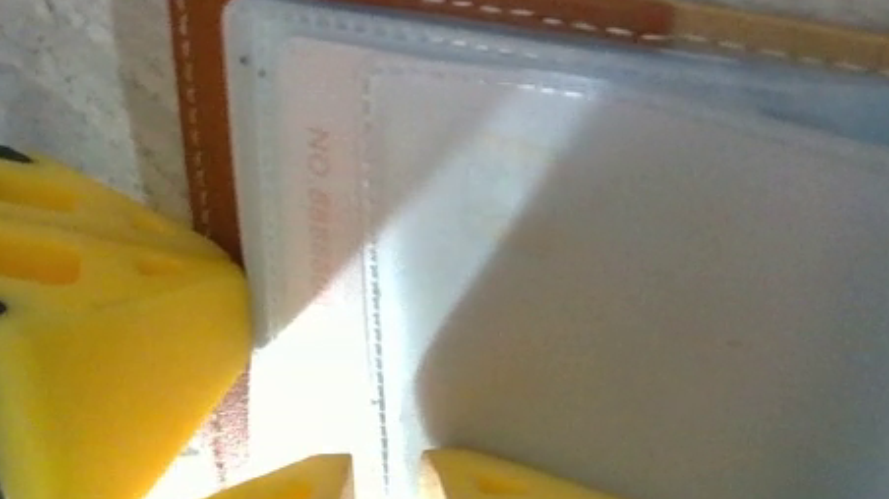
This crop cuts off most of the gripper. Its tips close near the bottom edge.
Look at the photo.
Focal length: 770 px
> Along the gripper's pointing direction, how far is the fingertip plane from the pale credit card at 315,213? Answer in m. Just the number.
0.012
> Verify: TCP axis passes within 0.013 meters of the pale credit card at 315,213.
no
